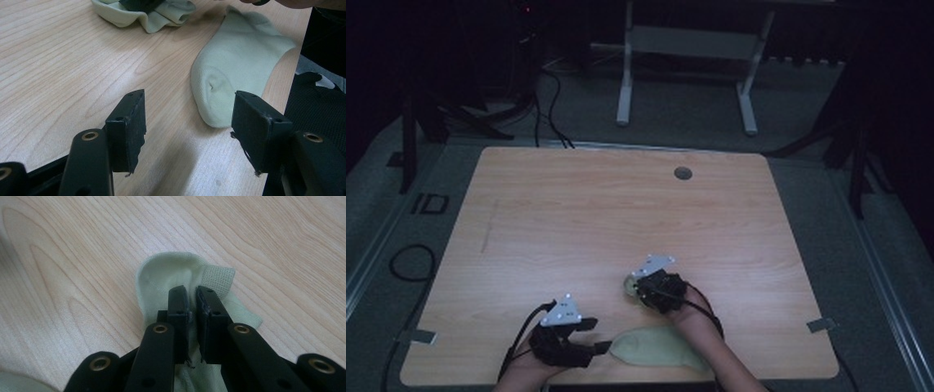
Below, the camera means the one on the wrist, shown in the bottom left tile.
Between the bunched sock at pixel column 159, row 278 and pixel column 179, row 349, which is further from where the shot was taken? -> the bunched sock at pixel column 159, row 278
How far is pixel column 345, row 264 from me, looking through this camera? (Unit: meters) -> 0.144 m
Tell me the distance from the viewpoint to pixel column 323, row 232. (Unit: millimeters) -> 154 mm
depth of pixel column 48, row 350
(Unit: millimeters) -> 100 mm
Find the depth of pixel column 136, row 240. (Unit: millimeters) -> 131 mm
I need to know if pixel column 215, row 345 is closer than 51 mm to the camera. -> no
